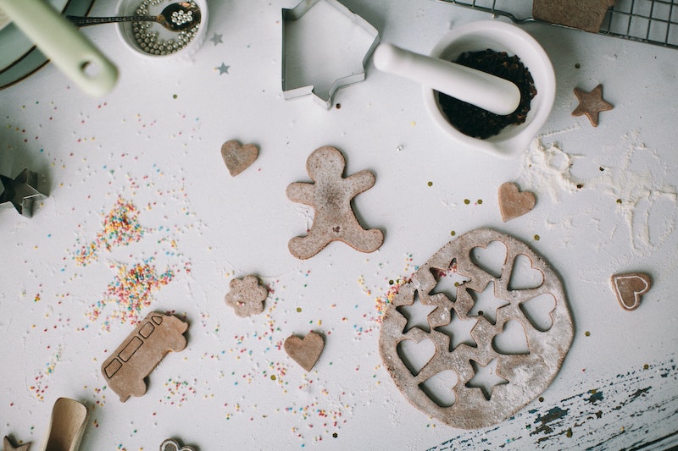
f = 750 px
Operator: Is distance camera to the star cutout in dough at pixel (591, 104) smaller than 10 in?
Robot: No.
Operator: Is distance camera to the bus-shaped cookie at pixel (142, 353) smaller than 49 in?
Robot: Yes.
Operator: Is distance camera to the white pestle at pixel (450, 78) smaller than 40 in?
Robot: Yes.
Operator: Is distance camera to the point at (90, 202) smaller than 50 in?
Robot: Yes.
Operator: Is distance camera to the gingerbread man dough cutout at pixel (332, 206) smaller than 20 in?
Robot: No.
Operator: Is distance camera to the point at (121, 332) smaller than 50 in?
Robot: Yes.
